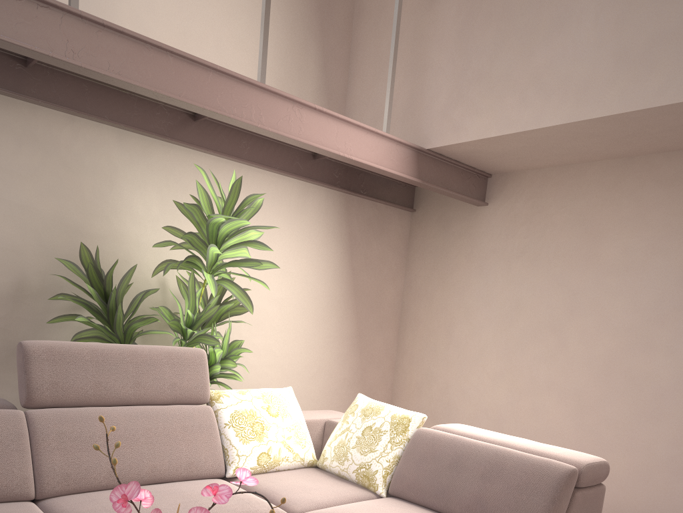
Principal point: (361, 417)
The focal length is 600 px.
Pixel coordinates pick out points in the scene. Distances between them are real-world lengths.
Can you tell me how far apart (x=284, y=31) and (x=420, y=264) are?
1810mm

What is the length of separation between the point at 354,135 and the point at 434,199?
4.42 ft

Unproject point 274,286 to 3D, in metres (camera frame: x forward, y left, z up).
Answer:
(4.05, 0.59, 0.88)

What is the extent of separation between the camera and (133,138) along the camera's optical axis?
3281mm

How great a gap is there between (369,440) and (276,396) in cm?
54

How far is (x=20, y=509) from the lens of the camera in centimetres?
209

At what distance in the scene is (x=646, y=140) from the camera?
322 centimetres

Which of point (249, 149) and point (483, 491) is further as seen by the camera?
point (249, 149)

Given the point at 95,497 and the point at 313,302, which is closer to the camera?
the point at 95,497

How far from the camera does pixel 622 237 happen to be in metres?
3.57

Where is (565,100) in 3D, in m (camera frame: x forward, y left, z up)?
(3.08, -1.04, 1.62)

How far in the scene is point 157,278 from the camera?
3509 mm

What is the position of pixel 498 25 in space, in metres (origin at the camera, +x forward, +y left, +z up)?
(3.35, -0.76, 2.18)

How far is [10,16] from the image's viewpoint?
224 cm

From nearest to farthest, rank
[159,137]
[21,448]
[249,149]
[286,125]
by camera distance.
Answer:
[21,448] < [286,125] < [159,137] < [249,149]

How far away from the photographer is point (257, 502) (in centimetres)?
242

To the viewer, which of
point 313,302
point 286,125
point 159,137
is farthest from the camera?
point 313,302

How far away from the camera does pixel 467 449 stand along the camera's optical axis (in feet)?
8.34

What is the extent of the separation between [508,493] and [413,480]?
47cm

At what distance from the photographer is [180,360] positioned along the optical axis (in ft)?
8.94

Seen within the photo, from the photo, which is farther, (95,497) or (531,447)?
(531,447)

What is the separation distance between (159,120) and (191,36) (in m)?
0.59

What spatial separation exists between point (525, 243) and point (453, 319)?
0.76m
